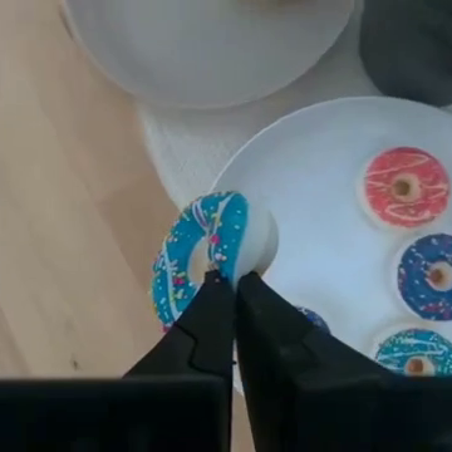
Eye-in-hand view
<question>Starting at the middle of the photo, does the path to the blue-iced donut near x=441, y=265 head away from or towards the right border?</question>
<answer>Towards</answer>
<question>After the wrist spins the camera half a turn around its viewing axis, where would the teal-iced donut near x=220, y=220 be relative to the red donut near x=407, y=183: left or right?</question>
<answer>Right</answer>
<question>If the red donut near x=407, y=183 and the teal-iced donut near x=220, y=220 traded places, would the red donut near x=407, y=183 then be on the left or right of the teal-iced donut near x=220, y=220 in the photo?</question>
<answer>Left</answer>
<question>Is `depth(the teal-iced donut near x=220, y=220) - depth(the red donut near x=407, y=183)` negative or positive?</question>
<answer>Negative</answer>
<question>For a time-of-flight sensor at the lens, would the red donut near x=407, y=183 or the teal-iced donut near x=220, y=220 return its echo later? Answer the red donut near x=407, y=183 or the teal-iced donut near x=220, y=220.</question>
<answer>The red donut</answer>
